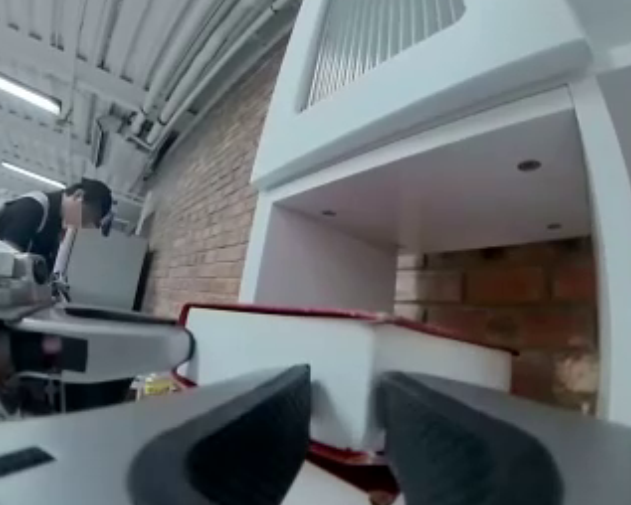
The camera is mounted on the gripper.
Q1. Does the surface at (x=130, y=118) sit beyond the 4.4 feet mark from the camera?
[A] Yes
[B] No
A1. [A] Yes

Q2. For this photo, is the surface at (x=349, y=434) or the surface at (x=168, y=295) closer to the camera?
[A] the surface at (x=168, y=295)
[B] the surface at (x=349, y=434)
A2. [B] the surface at (x=349, y=434)

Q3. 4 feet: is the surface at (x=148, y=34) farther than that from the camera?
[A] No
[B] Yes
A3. [B] Yes

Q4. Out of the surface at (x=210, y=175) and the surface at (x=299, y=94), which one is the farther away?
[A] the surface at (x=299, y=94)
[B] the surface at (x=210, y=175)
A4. [B] the surface at (x=210, y=175)

